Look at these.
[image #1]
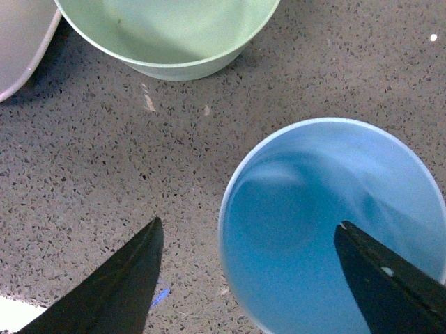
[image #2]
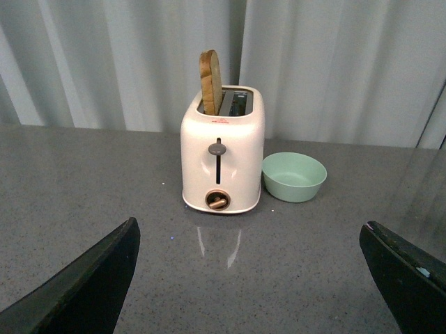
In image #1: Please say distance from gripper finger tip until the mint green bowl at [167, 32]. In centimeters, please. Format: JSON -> {"value_cm": 14.1}
